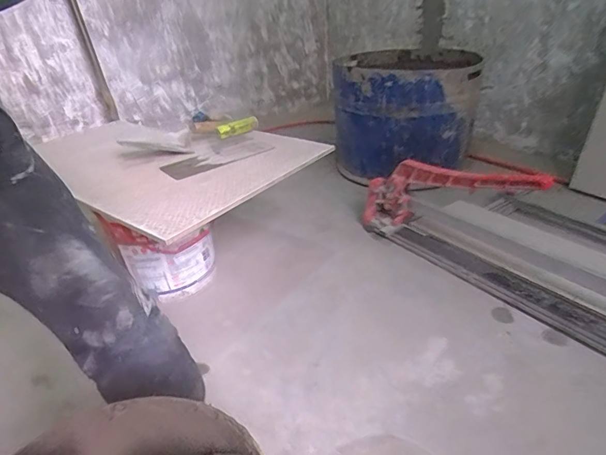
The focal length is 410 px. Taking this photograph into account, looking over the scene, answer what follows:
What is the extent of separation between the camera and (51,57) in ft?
5.58

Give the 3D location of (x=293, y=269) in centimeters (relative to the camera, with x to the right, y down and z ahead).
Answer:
(-2.7, 12.5, 121.1)

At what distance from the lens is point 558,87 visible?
1.39 meters

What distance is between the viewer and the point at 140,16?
1829 millimetres

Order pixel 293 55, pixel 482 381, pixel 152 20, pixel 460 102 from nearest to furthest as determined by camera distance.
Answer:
pixel 482 381, pixel 460 102, pixel 152 20, pixel 293 55

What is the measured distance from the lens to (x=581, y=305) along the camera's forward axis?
0.84 m

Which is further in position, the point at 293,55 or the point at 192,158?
the point at 293,55

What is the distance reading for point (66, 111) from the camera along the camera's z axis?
5.934 ft

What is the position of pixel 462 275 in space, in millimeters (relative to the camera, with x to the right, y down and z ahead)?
(418, 127, 1068)

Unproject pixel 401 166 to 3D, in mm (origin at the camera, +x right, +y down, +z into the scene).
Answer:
(279, -174, 1155)

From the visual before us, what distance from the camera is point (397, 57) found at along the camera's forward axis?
1.67 meters

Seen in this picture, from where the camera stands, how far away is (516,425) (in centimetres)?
71.9

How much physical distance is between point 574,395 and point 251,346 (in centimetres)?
65.3

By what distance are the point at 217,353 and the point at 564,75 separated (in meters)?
1.37

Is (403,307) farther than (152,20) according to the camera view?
No

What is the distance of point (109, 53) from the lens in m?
1.82

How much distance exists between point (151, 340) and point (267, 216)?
1.03 meters

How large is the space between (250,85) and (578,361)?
6.488ft

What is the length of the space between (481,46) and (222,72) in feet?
4.08

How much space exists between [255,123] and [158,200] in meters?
0.35

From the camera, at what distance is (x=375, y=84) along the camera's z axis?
1355mm

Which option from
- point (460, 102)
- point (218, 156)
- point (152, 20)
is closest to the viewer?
point (218, 156)

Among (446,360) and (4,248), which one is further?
(446,360)
